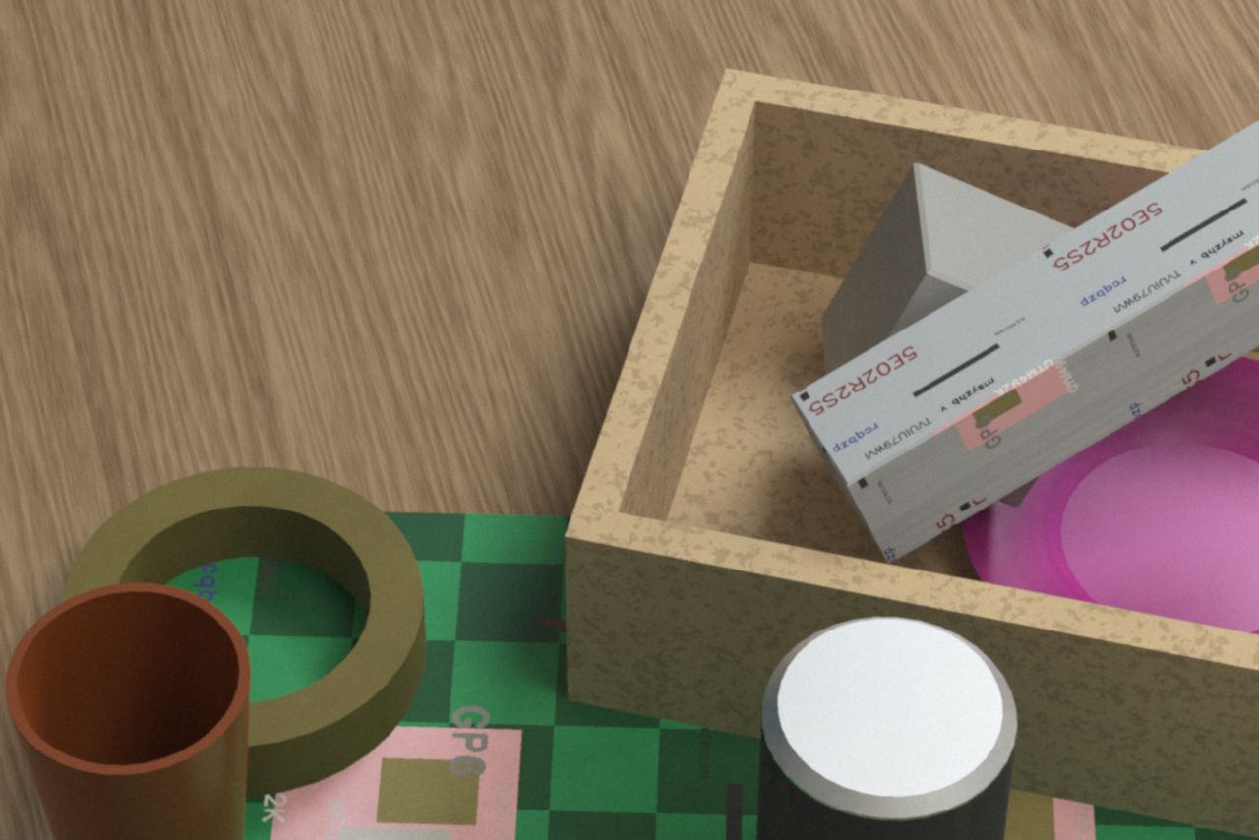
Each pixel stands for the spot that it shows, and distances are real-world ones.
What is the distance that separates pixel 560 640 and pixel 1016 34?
31.3cm

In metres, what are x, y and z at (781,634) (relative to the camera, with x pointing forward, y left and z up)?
(1.143, -0.043, -0.061)

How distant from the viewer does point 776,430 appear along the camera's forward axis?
1.259 meters

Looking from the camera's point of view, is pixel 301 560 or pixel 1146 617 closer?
pixel 1146 617

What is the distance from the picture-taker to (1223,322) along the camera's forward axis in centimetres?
113.9

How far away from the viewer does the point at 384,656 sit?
117.1 cm

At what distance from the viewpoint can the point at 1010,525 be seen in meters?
1.218

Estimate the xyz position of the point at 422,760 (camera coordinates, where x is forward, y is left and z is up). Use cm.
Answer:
(117.6, 6.1, -10.0)

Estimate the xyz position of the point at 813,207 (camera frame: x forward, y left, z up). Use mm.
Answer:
(1283, -59, 68)

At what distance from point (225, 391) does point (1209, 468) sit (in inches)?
12.25

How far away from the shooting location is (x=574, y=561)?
1142 millimetres

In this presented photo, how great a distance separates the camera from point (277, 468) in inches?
48.03

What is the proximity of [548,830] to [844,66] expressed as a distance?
0.341m

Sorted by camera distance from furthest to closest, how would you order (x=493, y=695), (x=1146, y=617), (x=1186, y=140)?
(x=1186, y=140) > (x=493, y=695) > (x=1146, y=617)

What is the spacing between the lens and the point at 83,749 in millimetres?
1114

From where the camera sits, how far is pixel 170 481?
4.108 ft

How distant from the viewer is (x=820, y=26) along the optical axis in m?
1.393

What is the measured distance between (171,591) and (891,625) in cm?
19.5

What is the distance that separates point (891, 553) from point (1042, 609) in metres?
0.052

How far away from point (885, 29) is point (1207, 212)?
27.4 centimetres

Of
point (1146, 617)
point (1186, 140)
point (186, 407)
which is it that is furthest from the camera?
point (1186, 140)

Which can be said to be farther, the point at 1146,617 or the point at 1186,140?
the point at 1186,140
